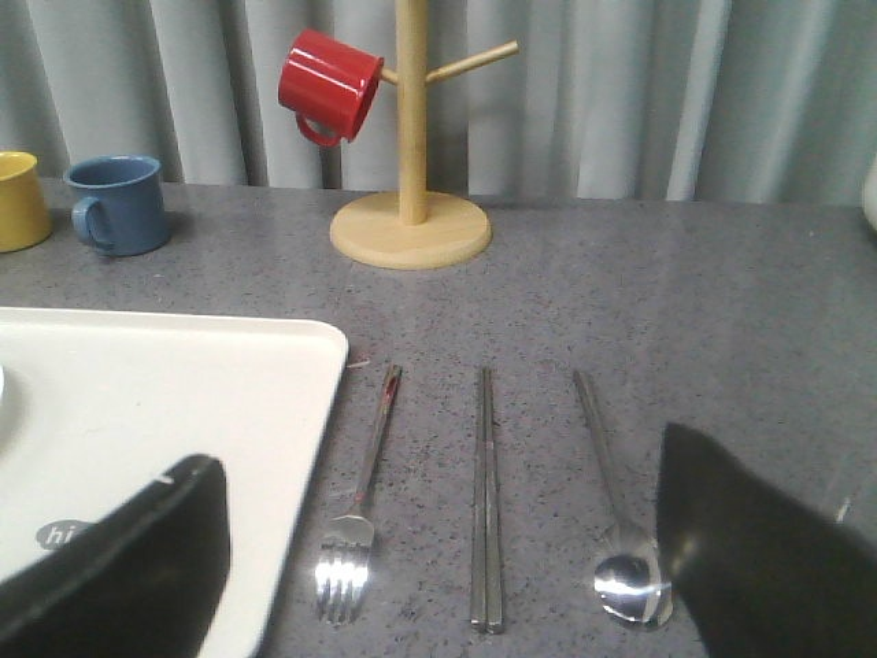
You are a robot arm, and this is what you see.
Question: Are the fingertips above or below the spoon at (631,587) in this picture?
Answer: The fingertips appear above the spoon at (631,587) in the picture.

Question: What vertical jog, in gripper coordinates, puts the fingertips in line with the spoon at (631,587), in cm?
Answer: The TCP, moving up or down in the end effector's frame to center on the spoon at (631,587), needs to go 15.9 centimeters down.

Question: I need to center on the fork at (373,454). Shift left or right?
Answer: It's left for the fork at (373,454).

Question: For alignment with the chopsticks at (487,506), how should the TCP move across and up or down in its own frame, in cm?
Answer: It's 2.3 centimeters right and 14.7 centimeters down in the gripper's frame.

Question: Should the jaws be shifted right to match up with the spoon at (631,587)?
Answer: Yes.

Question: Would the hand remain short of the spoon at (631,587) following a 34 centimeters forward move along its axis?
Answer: No.

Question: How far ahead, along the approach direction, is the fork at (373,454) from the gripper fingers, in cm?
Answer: Still 23.2 centimeters.

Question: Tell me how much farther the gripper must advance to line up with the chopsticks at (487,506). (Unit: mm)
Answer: Close to 197 millimeters.

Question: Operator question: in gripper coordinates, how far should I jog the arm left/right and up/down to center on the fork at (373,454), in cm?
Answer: Aligning the claw with the fork at (373,454) in gripper coordinates takes 3.9 centimeters left and 13.8 centimeters down.

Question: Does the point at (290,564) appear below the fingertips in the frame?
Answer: Yes.

